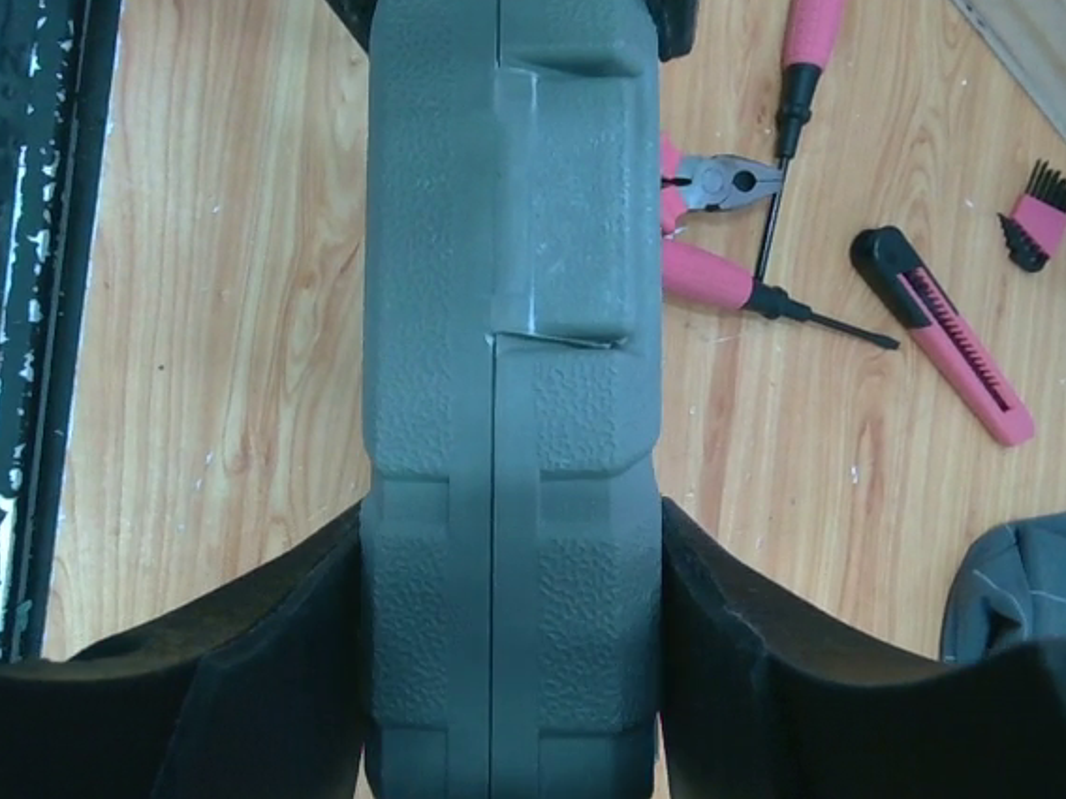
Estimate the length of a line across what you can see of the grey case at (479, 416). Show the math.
Real size ~ 4.3 cm
Opposite edges: (366, 416), (659, 417)
Size in pixels = sqrt((659 - 366)**2 + (417 - 416)**2) = 293 px
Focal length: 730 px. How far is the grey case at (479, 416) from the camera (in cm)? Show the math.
Depth = focal length * real size / size in pixels = 730 * 4.3 / 293 = 10.7 cm
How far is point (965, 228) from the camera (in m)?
0.398
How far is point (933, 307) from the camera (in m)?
0.373
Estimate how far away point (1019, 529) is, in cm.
41.1
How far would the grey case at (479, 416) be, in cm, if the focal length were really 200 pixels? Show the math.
Depth = focal length * real size / size in pixels = 200 * 4.3 / 293 = 2.9 cm
